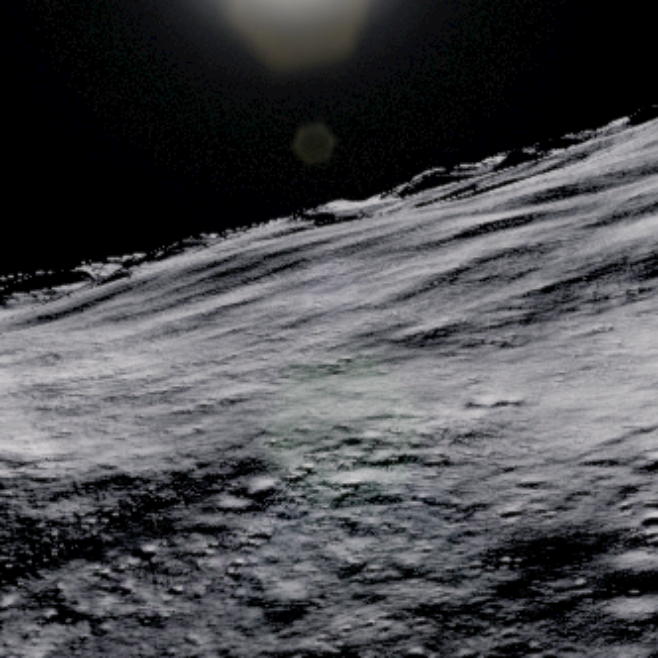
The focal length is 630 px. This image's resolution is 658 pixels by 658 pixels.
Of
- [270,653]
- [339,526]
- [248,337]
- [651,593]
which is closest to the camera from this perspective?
[651,593]

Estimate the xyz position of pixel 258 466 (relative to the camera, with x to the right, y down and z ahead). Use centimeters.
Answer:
(-266, 490, 2519)

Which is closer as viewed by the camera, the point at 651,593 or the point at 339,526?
the point at 651,593

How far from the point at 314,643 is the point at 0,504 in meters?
17.0

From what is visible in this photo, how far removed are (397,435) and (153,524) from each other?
899 cm

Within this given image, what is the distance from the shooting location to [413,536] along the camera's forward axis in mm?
18269

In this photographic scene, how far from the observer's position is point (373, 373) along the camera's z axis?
106 feet

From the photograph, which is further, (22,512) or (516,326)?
(516,326)

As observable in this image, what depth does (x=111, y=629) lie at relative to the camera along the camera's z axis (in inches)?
712

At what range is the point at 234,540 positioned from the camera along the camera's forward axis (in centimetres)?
2065

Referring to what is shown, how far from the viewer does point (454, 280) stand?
49.3 m

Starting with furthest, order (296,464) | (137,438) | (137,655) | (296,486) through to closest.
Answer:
(137,438), (296,464), (296,486), (137,655)

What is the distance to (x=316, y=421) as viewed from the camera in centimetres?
2815

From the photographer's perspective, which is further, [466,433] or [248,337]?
[248,337]

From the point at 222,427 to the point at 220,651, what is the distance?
47.3 ft

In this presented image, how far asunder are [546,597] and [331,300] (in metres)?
42.6

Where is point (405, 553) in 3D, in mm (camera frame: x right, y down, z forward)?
(1923, 5513, 17627)

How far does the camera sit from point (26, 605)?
2009 cm

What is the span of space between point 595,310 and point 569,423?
534 inches

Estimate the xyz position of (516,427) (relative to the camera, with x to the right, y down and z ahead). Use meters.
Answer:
(6.30, 3.09, 22.54)

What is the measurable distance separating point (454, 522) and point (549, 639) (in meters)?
4.83

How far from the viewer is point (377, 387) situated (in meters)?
30.3

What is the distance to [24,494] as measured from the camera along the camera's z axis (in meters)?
27.4
